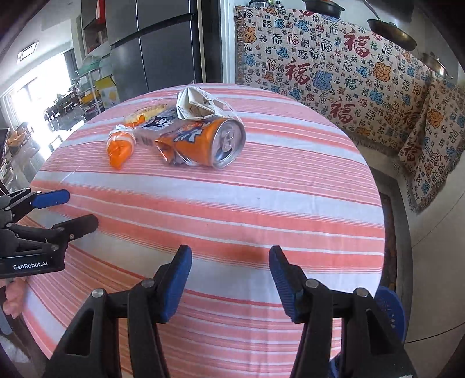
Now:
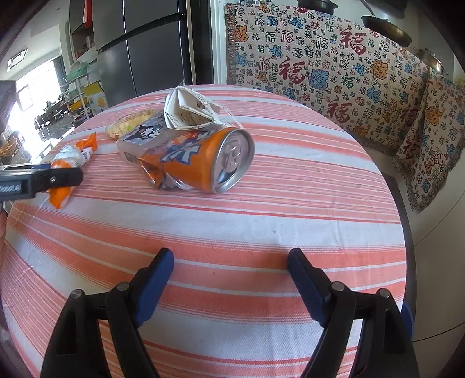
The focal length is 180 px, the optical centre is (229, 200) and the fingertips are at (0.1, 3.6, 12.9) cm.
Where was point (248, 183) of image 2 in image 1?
[241, 163]
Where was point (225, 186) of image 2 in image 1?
[221, 164]
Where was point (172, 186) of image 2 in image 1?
[181, 162]
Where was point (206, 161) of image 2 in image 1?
[206, 141]
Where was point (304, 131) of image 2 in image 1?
[298, 126]
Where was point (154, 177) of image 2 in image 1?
[166, 155]
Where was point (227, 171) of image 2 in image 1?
[223, 151]
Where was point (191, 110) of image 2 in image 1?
[198, 105]
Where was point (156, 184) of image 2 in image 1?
[168, 161]
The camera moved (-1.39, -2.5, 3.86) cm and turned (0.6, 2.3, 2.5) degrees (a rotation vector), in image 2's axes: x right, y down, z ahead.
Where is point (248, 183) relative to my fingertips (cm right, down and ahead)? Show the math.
In image 1: (241, 163)
Lens distortion: small
With the camera's turn undone = (241, 163) rotated by (-0.6, -2.3, -2.5) degrees = (232, 165)
Parallax in y = 165 - 183 = -18 px
Pixels from centre = 165 - 200 = -35 px
Depth = (focal length · move down - pixels from centre · move ahead) / parallax = (180 · (-2.5) - (-35) · 3.86) / (-18) = (-450 - (-135.1)) / (-18) = -314.9 / (-18) = 17.5 cm
Right of the camera = (x - centre x) · depth / focal length = (248 - 229) · 17.5 / 180 = 1.8 cm
Down from the camera = (y - centre y) · depth / focal length = (183 - 200) · 17.5 / 180 = -1.7 cm
Offset = (right, down, depth) - fingertips = (1.8, -1.7, 17.5) - (0.1, 3.6, 12.9) = (1.7, -5.3, 4.6) cm
Between the fingers? no
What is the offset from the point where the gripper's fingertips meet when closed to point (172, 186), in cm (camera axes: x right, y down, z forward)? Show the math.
In image 1: (181, 162)
Lens distortion: small
With the camera's turn undone = (181, 162) rotated by (-0.6, -2.3, -2.5) degrees = (172, 166)
Parallax in y = 166 - 186 = -20 px
Pixels from centre = 166 - 200 = -34 px
Depth = (focal length · move down - pixels from centre · move ahead) / parallax = (180 · (-2.5) - (-34) · 3.86) / (-20) = (-450 - (-131.24)) / (-20) = -318.76 / (-20) = 15.9 cm
Right of the camera ≈ -5.3 cm
Down from the camera ≈ -1.3 cm
Offset = (right, down, depth) - fingertips = (-5.3, -1.3, 15.9) - (0.1, 3.6, 12.9) = (-5.4, -4.9, 3.0) cm
Between the fingers? no
